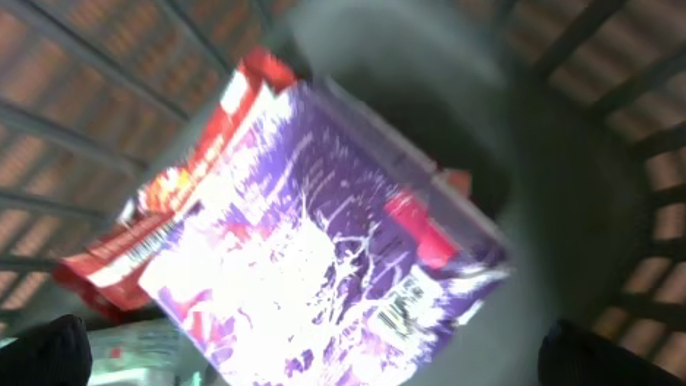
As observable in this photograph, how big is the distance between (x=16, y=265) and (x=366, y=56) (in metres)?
0.211

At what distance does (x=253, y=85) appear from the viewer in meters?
0.209

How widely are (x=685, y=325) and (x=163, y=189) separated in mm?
242

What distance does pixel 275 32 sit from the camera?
26.2 centimetres

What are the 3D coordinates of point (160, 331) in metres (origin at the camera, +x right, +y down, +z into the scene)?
(-0.096, 0.072, 0.244)

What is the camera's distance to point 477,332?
251 mm

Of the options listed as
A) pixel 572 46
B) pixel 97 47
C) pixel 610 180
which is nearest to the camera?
pixel 97 47

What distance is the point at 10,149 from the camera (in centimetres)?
17.3

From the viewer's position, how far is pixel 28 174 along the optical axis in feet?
0.622

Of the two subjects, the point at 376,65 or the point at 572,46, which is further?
the point at 376,65

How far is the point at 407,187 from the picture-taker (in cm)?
18.8

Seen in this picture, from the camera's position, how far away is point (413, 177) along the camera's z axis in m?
0.192

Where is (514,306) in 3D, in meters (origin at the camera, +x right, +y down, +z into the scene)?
(0.087, 0.058, 0.251)

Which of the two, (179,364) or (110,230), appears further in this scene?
(110,230)

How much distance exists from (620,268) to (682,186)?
48 millimetres

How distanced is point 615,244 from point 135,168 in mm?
252

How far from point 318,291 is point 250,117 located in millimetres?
80

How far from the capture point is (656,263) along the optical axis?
227mm

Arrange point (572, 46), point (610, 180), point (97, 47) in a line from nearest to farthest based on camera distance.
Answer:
point (97, 47) → point (572, 46) → point (610, 180)

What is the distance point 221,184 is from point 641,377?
0.167 m

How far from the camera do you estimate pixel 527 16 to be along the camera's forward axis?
22.8 cm

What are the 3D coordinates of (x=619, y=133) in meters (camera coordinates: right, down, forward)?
(0.138, -0.030, 0.245)

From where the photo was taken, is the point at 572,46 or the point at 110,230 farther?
the point at 110,230
